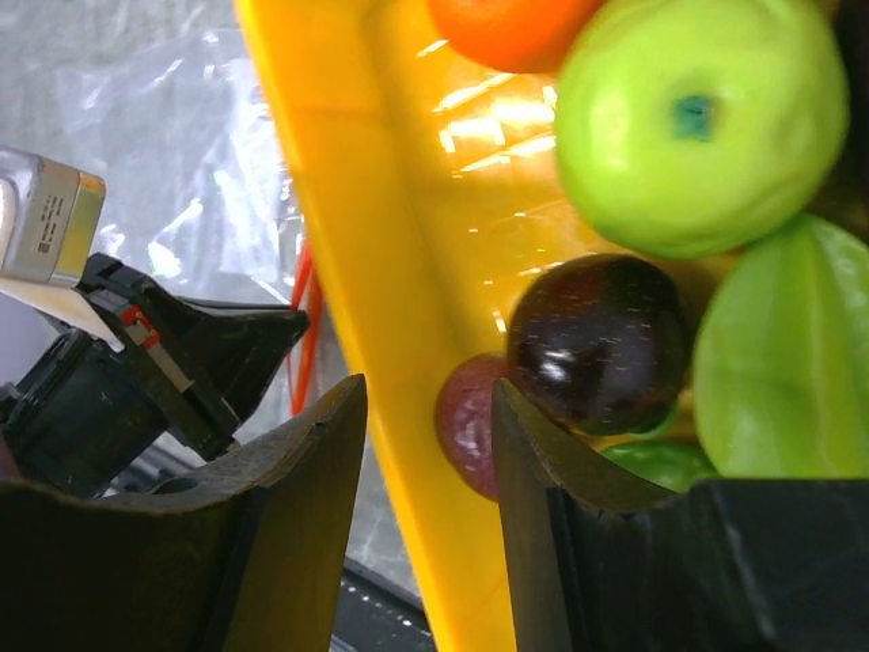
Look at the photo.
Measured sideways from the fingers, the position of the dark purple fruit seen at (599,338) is 54 millimetres to the right.
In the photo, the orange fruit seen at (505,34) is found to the right of the gripper.
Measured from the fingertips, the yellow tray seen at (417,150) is 149 millimetres away.
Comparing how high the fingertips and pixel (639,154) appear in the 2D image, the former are lower.
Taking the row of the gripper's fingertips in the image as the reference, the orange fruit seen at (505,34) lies above it.
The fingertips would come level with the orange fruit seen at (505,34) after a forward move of 100 millimetres.
